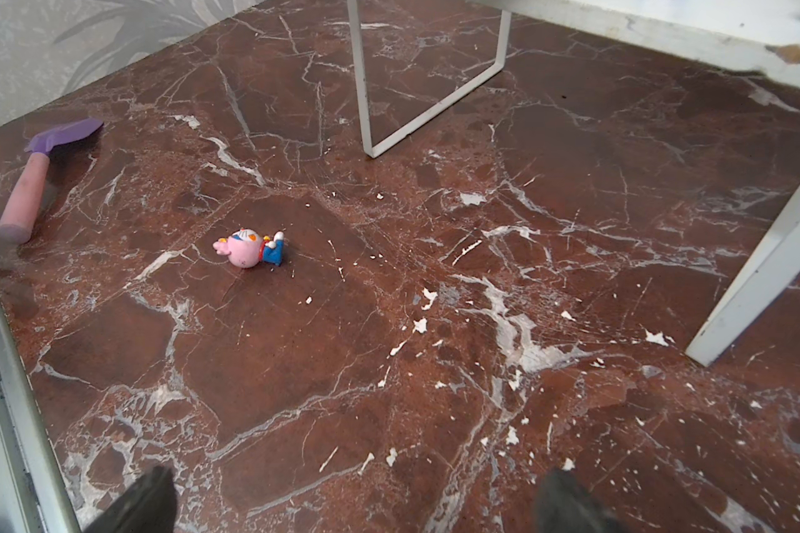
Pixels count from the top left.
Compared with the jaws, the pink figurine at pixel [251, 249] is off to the left.
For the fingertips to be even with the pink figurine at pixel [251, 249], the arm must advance 8.9 inches.
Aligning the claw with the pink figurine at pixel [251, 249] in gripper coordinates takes 2.8 inches left and 2.4 inches down.
